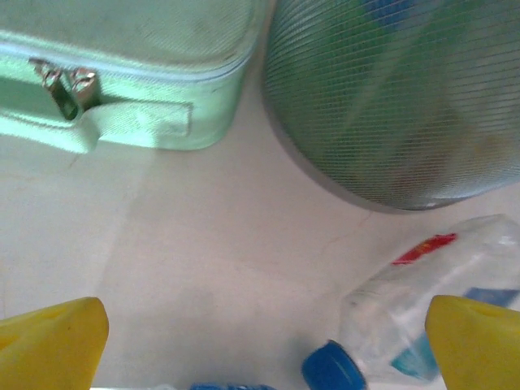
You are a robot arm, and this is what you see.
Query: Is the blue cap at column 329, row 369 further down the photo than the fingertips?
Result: yes
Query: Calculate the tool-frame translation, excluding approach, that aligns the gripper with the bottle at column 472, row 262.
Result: right: 12.4 centimeters; down: 4.6 centimeters
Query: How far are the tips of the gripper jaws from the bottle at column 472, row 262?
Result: roughly 15.6 centimeters
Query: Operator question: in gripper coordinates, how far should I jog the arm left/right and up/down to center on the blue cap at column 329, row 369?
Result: right: 3.4 centimeters; down: 8.1 centimeters
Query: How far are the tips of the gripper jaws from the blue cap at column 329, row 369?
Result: roughly 9.6 centimeters
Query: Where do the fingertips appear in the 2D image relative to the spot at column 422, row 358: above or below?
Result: above
